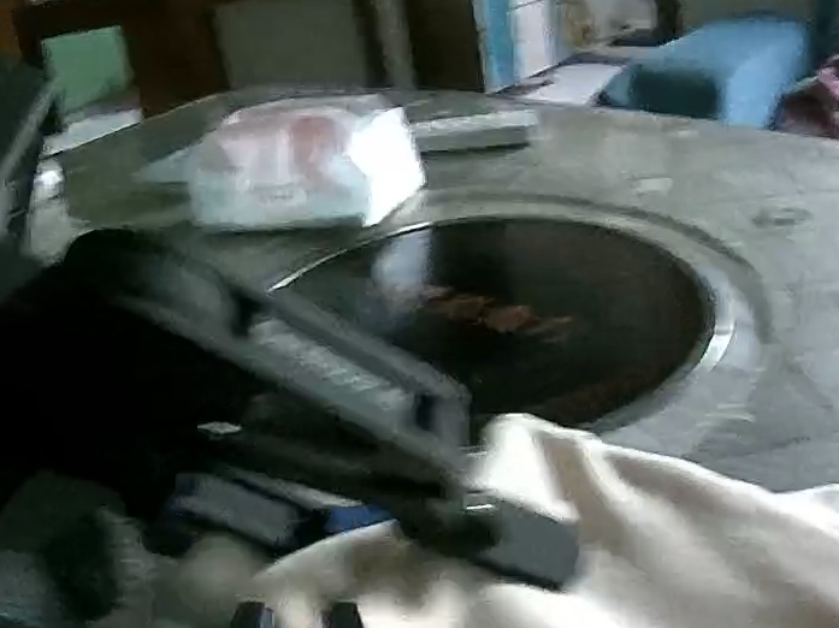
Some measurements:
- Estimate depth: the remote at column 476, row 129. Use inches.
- Maybe 24.8 inches.
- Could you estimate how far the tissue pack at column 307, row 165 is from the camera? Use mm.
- 520 millimetres, roughly.
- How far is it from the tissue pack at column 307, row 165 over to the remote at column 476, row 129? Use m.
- Roughly 0.180 metres.
